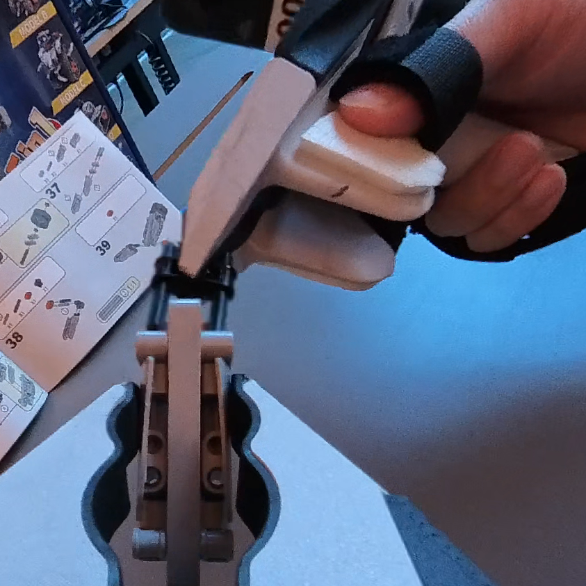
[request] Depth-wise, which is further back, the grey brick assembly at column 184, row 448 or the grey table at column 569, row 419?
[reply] The grey table
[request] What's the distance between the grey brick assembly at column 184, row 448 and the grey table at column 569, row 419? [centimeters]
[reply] Around 16.4cm
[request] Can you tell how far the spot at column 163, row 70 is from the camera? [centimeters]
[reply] Around 256.5cm
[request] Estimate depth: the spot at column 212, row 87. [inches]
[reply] Around 31.9in
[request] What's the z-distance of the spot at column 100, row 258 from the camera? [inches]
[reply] Around 16.6in
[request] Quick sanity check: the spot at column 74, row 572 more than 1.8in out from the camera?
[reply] Yep
